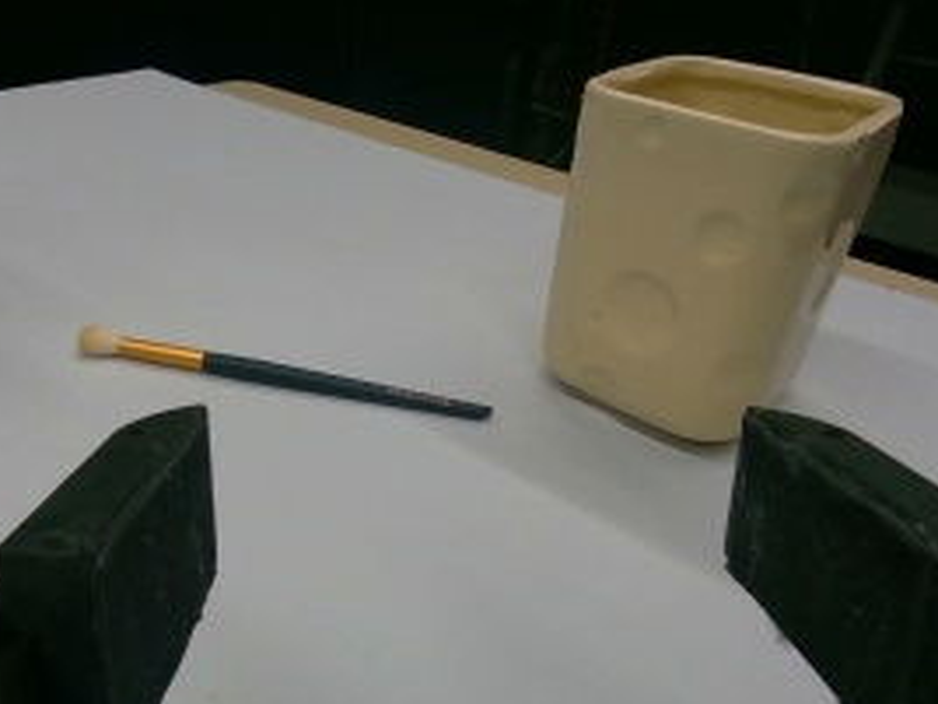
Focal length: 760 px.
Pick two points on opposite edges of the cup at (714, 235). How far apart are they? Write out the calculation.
Actual span ≈ 13.3 cm
Edges: (673, 432), (750, 65)
Span in pixels = √((750 − 673)² + (432 − 65)²) = 375 px
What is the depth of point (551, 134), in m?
2.04
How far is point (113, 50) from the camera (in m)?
1.44
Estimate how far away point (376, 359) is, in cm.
30.4
